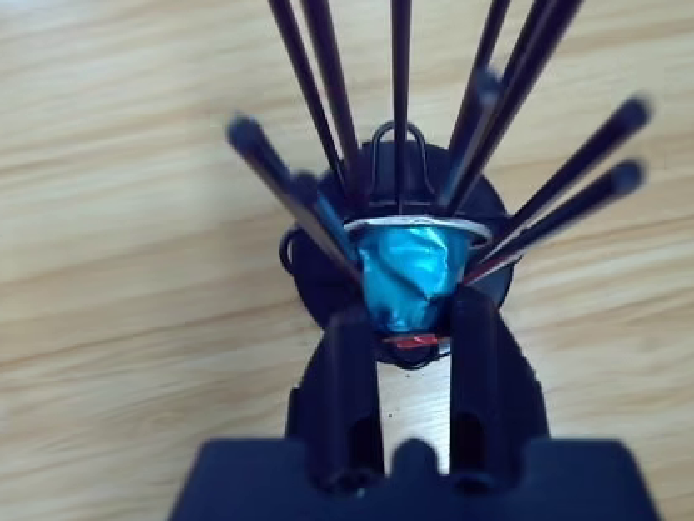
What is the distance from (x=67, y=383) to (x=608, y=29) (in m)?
0.330

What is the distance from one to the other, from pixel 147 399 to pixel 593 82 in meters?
0.281

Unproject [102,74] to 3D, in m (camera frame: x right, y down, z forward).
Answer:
(-0.118, -0.090, 0.273)

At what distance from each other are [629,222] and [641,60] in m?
0.087

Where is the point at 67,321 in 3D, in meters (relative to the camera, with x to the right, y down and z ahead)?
(-0.136, 0.031, 0.259)

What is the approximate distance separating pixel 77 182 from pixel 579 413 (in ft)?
0.915

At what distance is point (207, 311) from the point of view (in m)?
0.256

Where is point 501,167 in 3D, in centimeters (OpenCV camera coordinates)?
(8.0, -4.8, 25.8)

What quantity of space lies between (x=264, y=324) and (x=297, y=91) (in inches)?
4.68

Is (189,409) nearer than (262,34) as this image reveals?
Yes

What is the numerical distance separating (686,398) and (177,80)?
0.310 meters

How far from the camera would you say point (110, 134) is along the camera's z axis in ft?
0.883

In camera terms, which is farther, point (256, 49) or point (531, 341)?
point (256, 49)

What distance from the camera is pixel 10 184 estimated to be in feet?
0.880

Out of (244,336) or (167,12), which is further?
(167,12)

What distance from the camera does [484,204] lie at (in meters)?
0.250

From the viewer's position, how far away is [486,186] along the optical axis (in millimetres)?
252

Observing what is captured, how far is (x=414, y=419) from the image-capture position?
0.799 ft

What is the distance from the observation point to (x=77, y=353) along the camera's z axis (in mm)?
257

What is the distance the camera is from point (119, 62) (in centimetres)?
27.3

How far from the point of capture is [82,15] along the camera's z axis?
27.7cm
